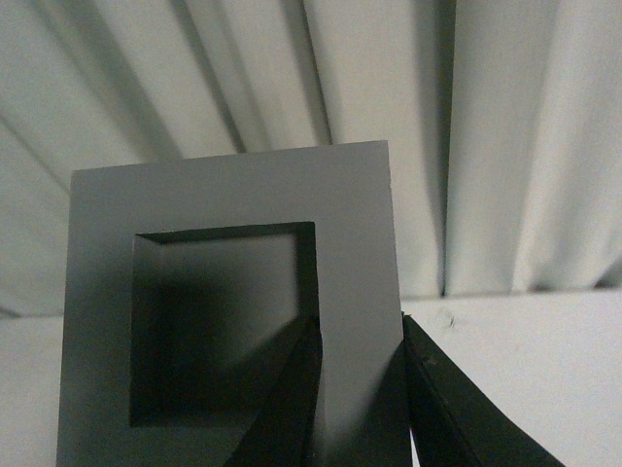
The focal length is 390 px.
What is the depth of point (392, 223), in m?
0.096
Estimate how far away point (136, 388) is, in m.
0.097
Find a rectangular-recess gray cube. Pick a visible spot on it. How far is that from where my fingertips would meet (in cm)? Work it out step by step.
Where the fingertips would meet: at (342, 325), depth ~ 10.0 cm
Rectangular-recess gray cube: at (206, 262), depth ~ 11.2 cm
Ahead = object depth - fingertip depth = 11.2 - 10.0 = 1.2 cm
Right of the fingertips ~ -3.8 cm
Down from the fingertips ~ -1.6 cm
Distance = sqrt(ahead**2 + right**2 + down**2) = sqrt(1.2**2 + (-3.8)**2 + (-1.6)**2) = 4.3 cm
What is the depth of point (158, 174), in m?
0.103
